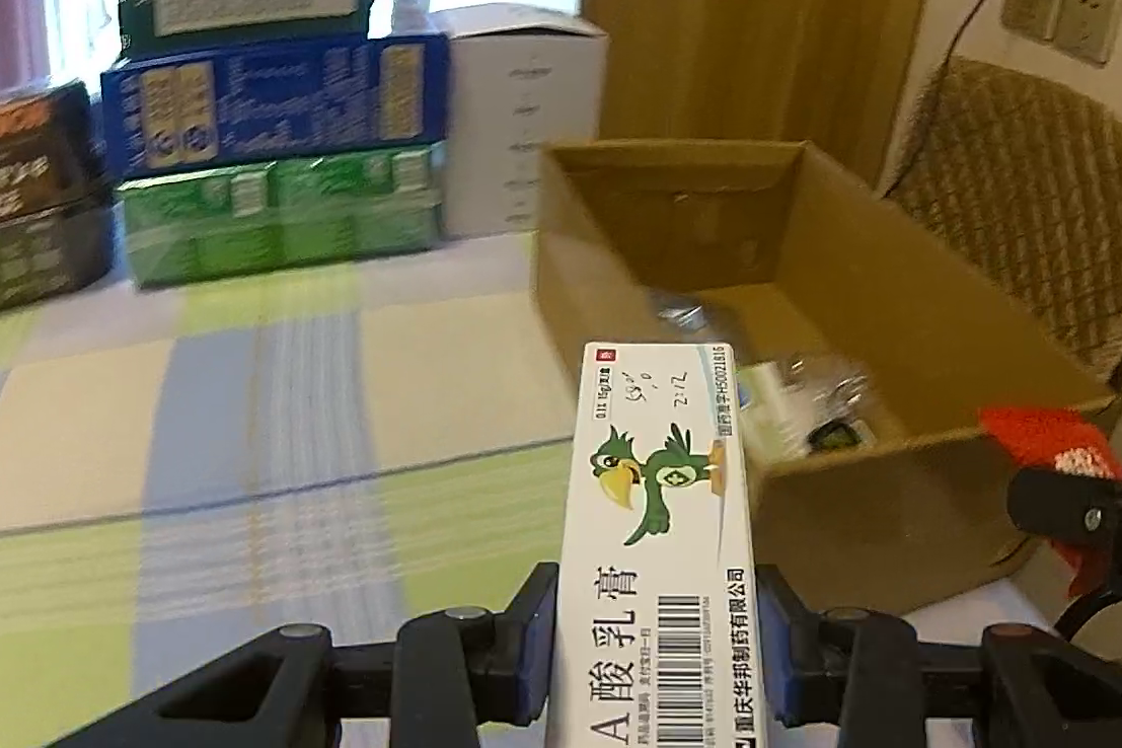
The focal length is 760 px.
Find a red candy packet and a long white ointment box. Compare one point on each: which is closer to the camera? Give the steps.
Red candy packet: pixel (1051, 441), depth ≈ 20.4 cm
Long white ointment box: pixel (661, 542), depth ≈ 14.7 cm
Comparison: 14.7 < 20.4
Closer to the camera: long white ointment box
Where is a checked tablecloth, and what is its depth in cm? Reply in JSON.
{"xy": [169, 410], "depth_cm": 41.7}
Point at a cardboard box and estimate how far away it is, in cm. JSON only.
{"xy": [899, 279], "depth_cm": 48.5}
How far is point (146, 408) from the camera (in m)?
0.413
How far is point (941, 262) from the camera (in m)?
0.443
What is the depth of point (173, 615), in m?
0.306
